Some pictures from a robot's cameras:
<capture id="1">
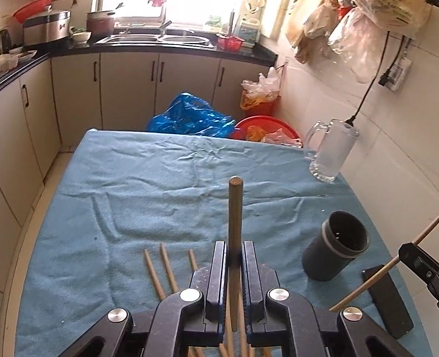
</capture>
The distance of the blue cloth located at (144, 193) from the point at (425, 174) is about 26.3 in.
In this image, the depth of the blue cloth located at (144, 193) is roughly 16.8 in.
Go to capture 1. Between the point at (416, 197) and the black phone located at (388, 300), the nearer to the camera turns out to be the black phone located at (388, 300).
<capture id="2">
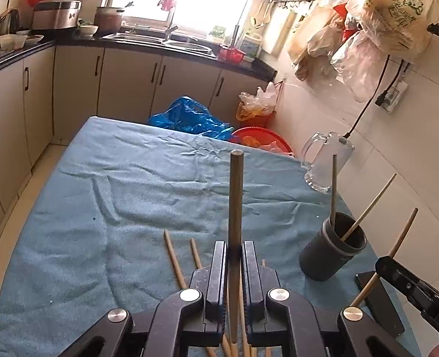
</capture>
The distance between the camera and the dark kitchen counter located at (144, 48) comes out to 46.2 in.
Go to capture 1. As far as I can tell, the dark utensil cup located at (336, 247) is 11.6 in from the camera.
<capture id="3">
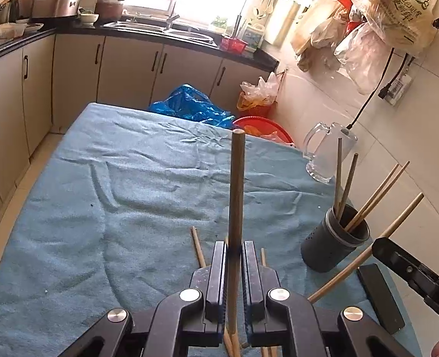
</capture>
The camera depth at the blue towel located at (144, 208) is 13.5 in.
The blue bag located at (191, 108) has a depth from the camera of 35.1 in.
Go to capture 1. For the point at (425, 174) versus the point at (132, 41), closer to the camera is the point at (425, 174).
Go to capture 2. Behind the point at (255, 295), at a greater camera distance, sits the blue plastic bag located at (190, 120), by 32.7 in.
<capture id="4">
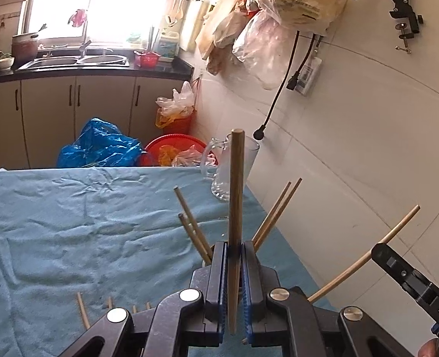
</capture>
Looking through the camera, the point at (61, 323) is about 9.2 in away.
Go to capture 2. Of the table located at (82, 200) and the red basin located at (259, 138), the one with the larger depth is the red basin.
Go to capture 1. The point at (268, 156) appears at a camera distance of 23.8 in.
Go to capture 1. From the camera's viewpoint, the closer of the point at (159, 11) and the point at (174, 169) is the point at (174, 169).
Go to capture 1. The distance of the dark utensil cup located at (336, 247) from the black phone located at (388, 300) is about 7.9 in.
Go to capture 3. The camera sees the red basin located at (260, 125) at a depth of 40.7 in.
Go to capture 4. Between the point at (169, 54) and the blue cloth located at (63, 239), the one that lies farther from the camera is the point at (169, 54).
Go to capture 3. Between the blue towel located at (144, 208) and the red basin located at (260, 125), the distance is 31.6 in.
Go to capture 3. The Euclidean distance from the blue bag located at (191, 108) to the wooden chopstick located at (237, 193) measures 32.9 in.
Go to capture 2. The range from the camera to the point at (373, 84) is 24.6 in.
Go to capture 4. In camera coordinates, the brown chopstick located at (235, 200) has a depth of 4.5 in.
